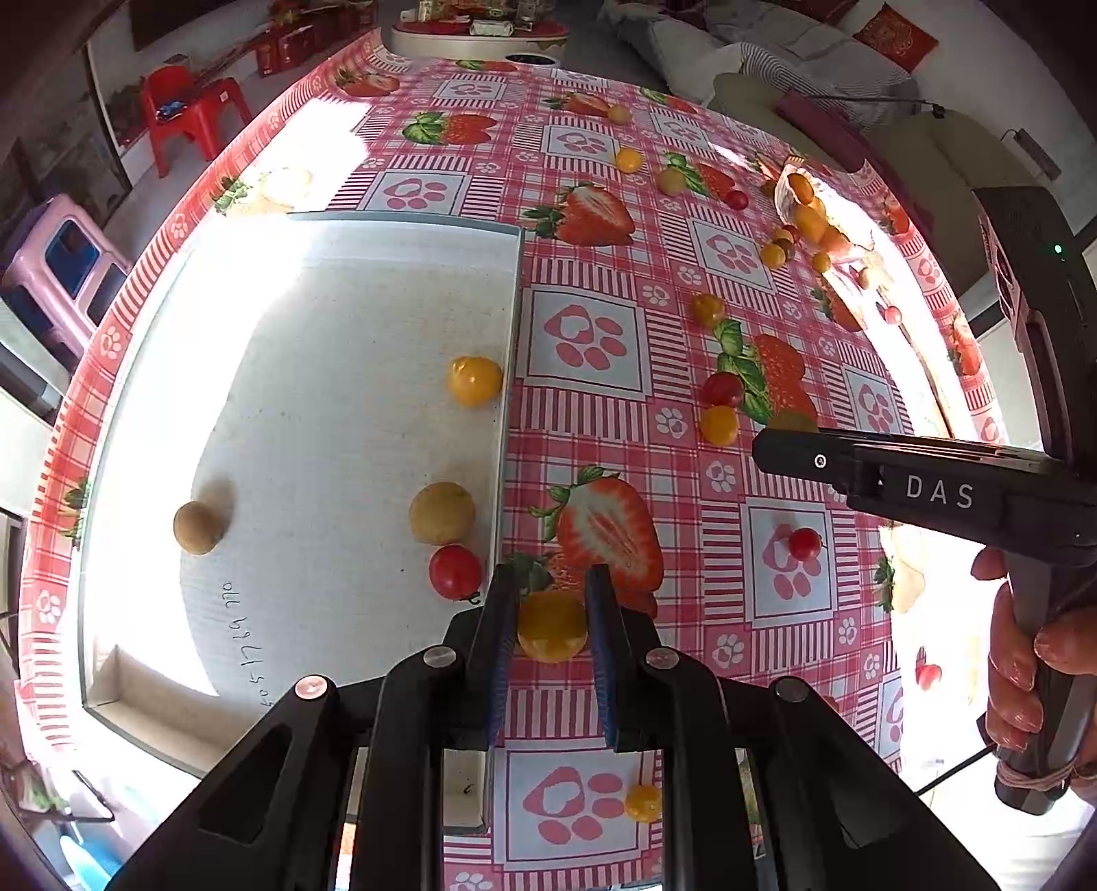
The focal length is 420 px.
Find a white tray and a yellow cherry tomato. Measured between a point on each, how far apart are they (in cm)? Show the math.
White tray: at (280, 388), depth ≈ 18.1 cm
Yellow cherry tomato: at (474, 378), depth ≈ 18.5 cm
Difference across the image ≈ 10.4 cm
Depth difference = 18.5 − 18.1 = 0.4 cm
Straight-line distance = √(difference across the image² + depth difference²) = √(10.4² + 0.4²) = 10.4 cm
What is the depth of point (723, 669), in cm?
18.5
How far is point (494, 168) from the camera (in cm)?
27.5
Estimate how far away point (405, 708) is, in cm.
6.2
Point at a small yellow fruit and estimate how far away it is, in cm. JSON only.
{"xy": [630, 159], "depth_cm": 29.1}
